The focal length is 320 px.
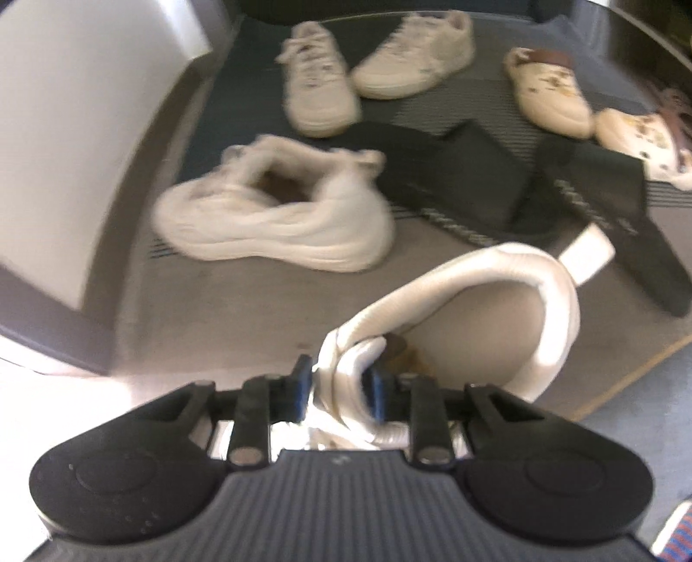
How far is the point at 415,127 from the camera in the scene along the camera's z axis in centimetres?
40.2

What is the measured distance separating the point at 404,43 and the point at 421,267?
384 millimetres

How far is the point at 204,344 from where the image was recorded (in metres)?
0.326

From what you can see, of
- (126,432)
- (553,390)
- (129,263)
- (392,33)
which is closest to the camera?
(126,432)

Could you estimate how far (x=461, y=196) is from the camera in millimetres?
313

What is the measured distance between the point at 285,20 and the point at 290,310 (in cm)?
87.3

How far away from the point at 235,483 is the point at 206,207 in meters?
0.304

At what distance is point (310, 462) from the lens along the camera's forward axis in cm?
5.9

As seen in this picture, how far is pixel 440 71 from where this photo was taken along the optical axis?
1.388ft

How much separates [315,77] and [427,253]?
0.317 metres

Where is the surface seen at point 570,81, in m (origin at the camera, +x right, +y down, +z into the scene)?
(0.341, -0.314, 0.321)

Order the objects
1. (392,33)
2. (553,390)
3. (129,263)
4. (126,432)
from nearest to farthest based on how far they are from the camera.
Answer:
(126,432)
(553,390)
(129,263)
(392,33)

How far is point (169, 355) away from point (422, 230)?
32.1cm

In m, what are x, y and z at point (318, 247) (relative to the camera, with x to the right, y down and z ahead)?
(-0.025, -0.036, 0.289)

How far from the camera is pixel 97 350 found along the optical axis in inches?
12.65

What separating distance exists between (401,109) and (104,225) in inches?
18.74

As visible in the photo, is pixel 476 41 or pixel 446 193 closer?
pixel 446 193

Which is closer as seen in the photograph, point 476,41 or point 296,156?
point 296,156

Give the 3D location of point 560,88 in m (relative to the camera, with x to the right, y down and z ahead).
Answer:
(0.315, -0.292, 0.324)

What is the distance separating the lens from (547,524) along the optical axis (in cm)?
3.5

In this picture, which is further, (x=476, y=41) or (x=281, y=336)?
(x=476, y=41)

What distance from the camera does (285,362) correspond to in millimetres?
306

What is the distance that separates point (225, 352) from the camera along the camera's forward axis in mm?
319
